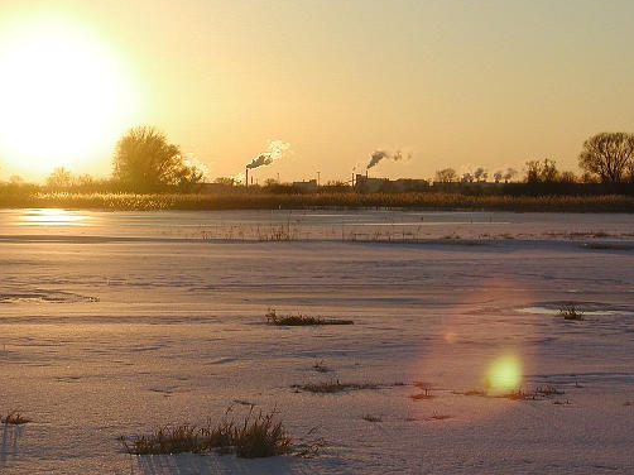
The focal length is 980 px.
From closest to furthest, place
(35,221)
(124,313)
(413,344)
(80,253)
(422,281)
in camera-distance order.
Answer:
(413,344)
(124,313)
(422,281)
(80,253)
(35,221)

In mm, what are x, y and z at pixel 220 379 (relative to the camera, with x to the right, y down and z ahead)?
(-874, 1286, 8778)

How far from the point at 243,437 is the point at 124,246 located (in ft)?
77.7

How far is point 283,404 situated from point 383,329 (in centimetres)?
483

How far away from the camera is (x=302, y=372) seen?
9.24m

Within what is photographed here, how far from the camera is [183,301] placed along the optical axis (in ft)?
51.0

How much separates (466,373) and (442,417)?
7.01 feet

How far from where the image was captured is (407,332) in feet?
39.8

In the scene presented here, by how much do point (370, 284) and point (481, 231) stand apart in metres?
20.7

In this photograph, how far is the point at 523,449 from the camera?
639 centimetres

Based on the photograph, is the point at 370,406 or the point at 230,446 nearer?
the point at 230,446

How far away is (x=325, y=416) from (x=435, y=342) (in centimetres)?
425

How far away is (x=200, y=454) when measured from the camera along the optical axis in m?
6.16

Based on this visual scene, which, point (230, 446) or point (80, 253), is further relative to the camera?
point (80, 253)

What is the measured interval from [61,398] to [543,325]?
7353mm

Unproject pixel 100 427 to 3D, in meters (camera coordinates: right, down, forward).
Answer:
(-1.53, 1.35, 6.84)

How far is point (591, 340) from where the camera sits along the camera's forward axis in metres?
11.6

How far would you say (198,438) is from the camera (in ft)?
20.8

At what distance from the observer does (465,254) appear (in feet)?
88.6

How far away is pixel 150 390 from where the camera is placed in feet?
26.8

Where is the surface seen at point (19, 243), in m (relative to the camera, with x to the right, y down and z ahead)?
(-9.52, 0.18, 31.10)

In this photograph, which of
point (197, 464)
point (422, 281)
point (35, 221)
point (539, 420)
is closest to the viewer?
point (197, 464)

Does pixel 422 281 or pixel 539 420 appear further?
pixel 422 281
